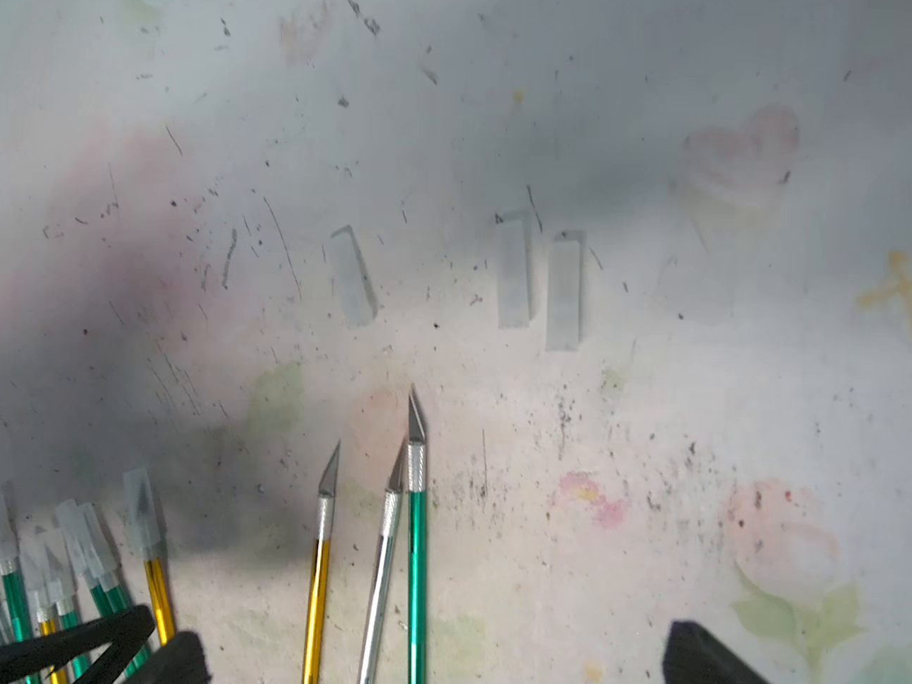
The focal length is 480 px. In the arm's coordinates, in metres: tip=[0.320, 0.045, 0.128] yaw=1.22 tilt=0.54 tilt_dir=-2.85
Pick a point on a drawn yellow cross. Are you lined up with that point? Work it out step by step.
Drawn yellow cross: at (901, 286)
Where the gripper would land: (520, 489)
Error right in the picture ≈ 0.128 m
Error up in the picture ≈ 0.077 m
Picture right, in the arm's axes = (cos(yaw), sin(yaw)) = (cos(1.22), sin(1.22)) = (0.344, 0.939)
Picture up, in the arm's axes = (-sin(yaw), cos(yaw)) = (-0.939, 0.344)
Move = error right × picture right + error up × picture up = 0.128 × (0.344, 0.939) + 0.077 × (-0.939, 0.344) = (-0.028, 0.147) m
New position = tip + move = (0.320, 0.045) + (-0.028, 0.147) = (0.292, 0.192) m
Distance to move = √((-0.028)² + 0.147²) = 0.150 m
Lined up (within 0.02 m)? 0.150 ≥ 0.02, so no
